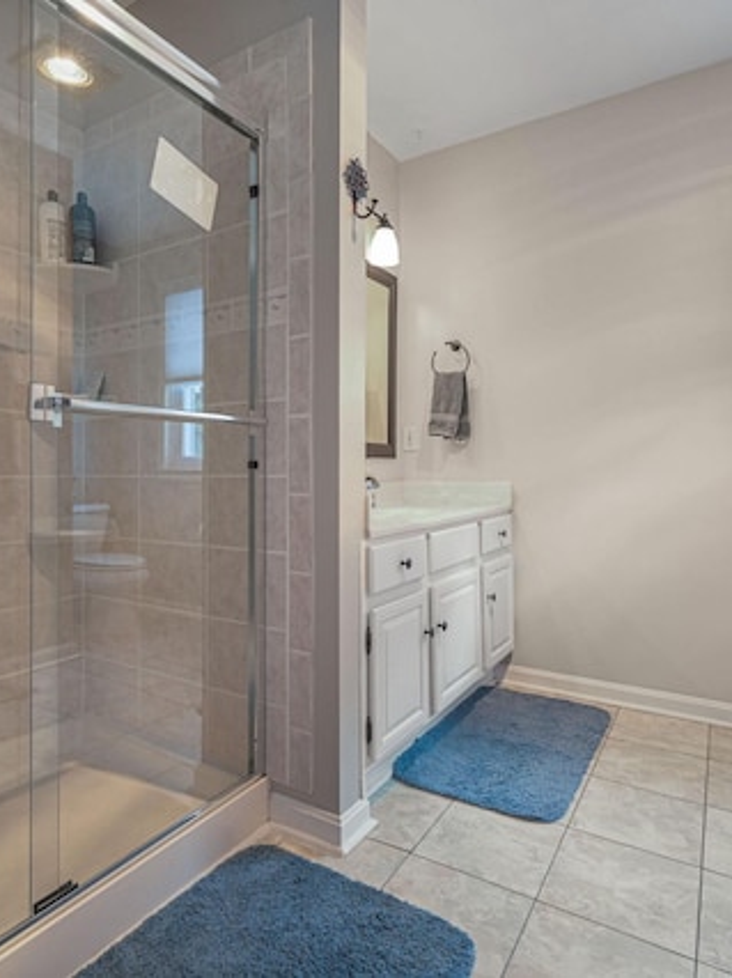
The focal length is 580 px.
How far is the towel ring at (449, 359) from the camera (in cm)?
278.3
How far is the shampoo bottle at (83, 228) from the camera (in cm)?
176.1
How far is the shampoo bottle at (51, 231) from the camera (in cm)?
173.5
